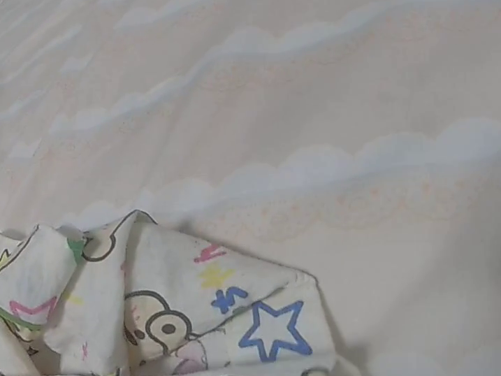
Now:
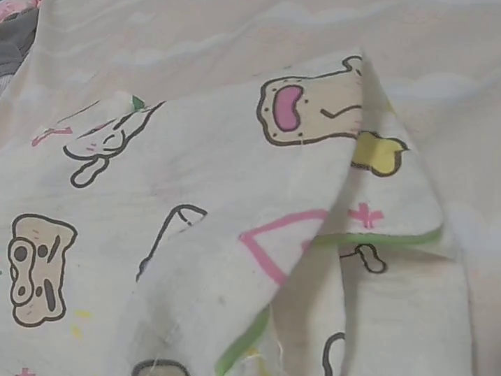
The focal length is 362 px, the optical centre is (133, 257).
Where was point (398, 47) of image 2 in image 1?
[400, 82]
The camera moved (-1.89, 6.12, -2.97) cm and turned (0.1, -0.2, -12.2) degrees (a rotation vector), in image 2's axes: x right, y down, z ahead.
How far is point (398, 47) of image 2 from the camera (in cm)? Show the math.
Same point in image 1: (400, 82)
Lens distortion: too large to triangulate
Depth ~ 13.8 cm
